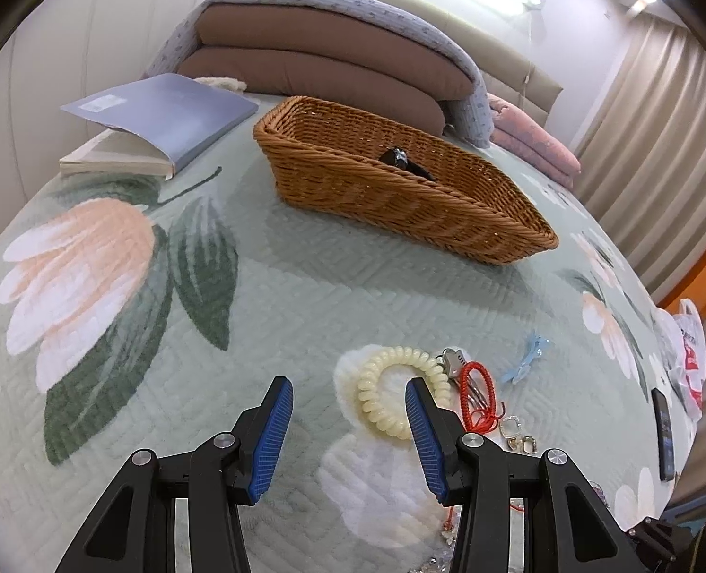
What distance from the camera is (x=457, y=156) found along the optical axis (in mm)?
335

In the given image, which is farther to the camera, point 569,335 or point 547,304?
point 547,304

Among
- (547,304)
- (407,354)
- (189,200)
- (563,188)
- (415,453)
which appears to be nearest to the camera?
(415,453)

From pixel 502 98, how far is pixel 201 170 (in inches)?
74.79

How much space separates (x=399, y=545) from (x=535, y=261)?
356 millimetres

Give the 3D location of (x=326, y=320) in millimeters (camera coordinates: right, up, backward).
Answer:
(-15, -19, -167)

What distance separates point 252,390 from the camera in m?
0.125

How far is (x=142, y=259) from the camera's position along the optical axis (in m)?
0.151

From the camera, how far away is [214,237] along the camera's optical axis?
0.181 meters

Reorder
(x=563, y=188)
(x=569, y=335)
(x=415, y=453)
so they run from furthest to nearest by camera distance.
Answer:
(x=563, y=188) → (x=569, y=335) → (x=415, y=453)

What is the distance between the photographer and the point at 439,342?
0.183 m

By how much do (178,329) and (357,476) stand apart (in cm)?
11.5

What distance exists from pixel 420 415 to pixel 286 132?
10.39 inches

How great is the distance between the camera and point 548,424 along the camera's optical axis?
163mm

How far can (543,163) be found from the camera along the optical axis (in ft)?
3.673

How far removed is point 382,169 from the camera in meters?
0.180

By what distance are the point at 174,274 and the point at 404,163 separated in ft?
0.606

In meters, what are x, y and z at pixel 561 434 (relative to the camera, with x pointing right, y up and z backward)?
(0.161, -0.110, -0.160)

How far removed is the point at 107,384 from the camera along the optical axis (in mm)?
98

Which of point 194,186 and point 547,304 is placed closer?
point 194,186

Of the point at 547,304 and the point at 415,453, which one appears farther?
the point at 547,304

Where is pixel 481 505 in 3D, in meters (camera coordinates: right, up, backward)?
(0.029, -0.048, -0.047)

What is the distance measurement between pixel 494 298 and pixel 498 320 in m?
0.025
